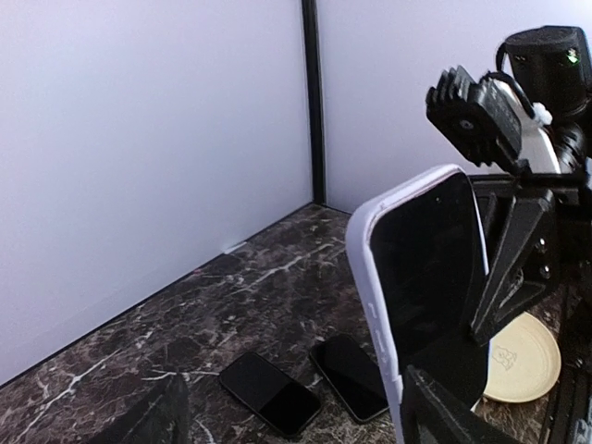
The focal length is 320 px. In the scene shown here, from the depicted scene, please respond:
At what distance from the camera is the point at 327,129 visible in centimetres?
89.1

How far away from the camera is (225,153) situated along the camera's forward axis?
692 millimetres

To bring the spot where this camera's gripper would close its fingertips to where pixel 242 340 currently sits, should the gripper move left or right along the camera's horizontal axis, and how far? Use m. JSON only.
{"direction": "left", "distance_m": 0.079}

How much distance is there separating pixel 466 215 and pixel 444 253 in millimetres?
22

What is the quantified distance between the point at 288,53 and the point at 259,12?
0.458 feet

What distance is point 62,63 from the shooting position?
37.9 centimetres

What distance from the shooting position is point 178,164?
61.1 cm

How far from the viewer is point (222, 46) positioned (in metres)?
0.60

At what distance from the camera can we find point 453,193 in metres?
0.12

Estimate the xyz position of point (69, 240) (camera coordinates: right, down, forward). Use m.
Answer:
(-0.389, 0.029, 0.471)

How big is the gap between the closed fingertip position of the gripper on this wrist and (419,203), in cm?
8.0

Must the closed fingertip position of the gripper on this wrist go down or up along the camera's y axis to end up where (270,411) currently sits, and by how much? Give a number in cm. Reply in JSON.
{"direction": "down", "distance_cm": 19.5}

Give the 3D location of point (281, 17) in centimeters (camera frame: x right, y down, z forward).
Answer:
(-1.8, -52.4, 69.2)

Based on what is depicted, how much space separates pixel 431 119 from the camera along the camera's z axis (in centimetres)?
14.5

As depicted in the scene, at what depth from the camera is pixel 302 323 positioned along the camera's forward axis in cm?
52.5

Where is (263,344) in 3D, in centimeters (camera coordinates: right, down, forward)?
(-4.2, 19.6, 48.8)

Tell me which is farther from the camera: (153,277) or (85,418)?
(153,277)

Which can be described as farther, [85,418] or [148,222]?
[148,222]

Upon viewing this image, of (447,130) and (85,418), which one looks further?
(85,418)

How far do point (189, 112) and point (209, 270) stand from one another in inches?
13.35

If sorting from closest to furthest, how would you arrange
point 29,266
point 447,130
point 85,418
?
point 447,130, point 85,418, point 29,266

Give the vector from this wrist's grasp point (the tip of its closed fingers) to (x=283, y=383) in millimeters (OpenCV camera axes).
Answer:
(-10, 172, 318)

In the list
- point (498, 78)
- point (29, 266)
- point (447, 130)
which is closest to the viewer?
point (498, 78)

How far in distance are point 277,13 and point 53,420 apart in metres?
0.97

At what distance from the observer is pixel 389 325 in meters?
0.11

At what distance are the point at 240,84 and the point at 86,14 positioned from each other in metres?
0.37

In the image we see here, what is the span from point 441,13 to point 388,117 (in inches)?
11.76
